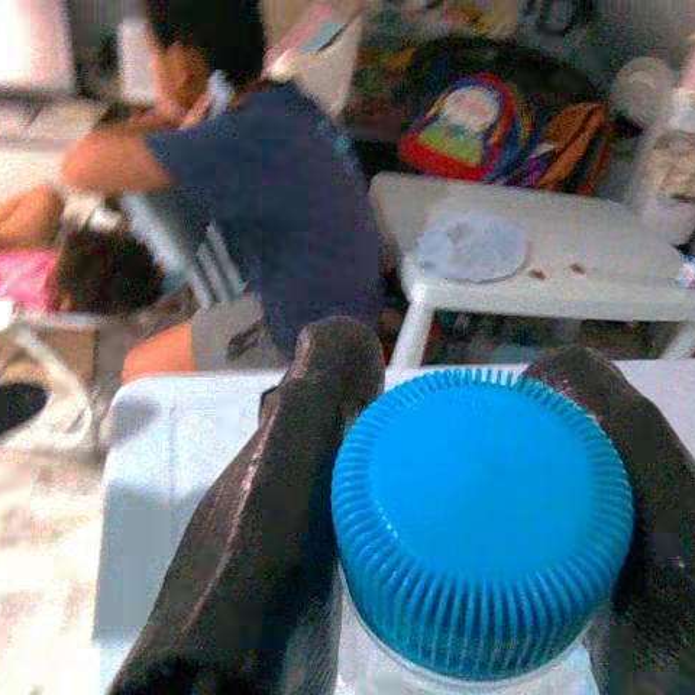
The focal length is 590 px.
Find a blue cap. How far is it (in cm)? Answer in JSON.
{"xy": [482, 498], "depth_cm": 6.0}
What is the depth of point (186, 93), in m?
0.933
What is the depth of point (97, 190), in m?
0.846
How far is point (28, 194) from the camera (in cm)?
123.6
